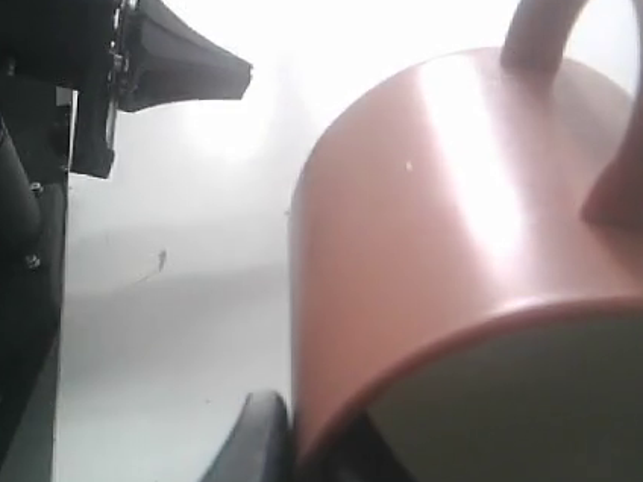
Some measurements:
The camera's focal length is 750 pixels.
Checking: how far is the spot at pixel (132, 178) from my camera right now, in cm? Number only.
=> 57.3
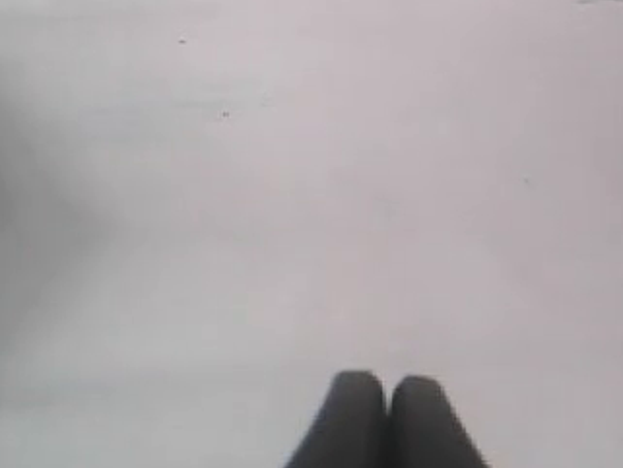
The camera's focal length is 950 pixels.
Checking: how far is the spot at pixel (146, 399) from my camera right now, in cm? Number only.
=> 33.4
